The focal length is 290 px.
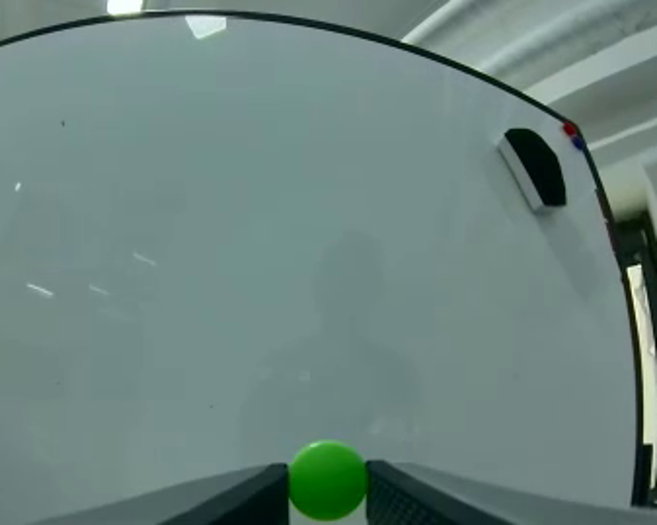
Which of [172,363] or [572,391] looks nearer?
[172,363]

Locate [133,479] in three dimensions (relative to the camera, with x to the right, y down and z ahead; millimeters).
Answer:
(-141, 151, 150)

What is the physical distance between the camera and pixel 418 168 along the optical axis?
0.312 m

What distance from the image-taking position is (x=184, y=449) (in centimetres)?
16.8

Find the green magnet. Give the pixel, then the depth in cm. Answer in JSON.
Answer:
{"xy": [326, 477], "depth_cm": 8.9}

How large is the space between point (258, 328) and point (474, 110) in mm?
416

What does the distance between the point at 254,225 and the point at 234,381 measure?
12.8 centimetres

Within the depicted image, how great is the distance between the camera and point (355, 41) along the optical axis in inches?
15.69

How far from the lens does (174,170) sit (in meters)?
0.253

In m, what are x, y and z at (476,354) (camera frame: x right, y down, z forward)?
(0.135, 0.080, 0.243)

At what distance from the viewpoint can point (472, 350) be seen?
0.798 feet

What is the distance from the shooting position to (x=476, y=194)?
12.52 inches

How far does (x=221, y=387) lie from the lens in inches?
7.52

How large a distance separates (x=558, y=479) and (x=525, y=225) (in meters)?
0.285

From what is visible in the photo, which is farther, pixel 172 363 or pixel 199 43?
pixel 199 43

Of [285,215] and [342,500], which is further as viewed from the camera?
[285,215]

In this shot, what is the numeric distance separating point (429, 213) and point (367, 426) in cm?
20.8

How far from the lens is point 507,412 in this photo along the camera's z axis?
22.7 centimetres
